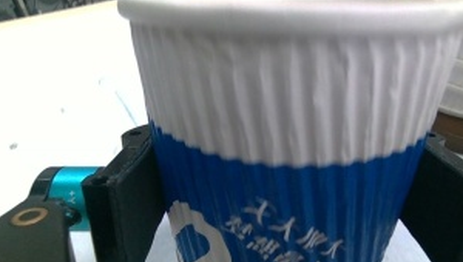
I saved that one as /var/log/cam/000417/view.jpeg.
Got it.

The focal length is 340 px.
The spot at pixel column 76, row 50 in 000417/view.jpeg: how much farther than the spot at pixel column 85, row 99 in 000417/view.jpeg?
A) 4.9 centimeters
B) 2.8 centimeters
A)
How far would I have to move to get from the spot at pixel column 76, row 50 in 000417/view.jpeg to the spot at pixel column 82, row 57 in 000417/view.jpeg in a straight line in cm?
1.5 centimeters
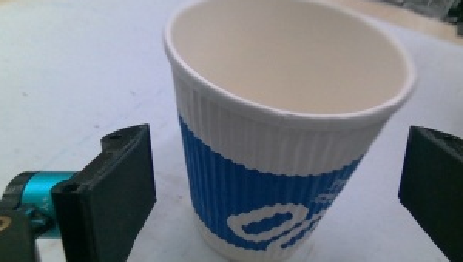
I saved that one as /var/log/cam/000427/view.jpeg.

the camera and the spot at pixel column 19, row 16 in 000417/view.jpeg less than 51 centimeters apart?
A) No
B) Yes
A)
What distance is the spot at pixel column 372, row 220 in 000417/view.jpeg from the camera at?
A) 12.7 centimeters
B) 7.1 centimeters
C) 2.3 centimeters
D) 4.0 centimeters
B)
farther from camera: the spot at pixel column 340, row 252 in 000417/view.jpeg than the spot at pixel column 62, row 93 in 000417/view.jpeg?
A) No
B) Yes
A)
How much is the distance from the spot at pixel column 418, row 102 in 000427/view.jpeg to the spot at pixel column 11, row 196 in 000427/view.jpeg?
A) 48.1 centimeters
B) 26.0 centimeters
B)
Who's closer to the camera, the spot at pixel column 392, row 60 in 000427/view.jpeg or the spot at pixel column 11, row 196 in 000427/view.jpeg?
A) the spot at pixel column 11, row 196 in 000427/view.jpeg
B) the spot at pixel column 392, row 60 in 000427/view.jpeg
A)
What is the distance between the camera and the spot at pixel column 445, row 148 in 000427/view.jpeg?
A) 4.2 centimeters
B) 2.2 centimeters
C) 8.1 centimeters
C)
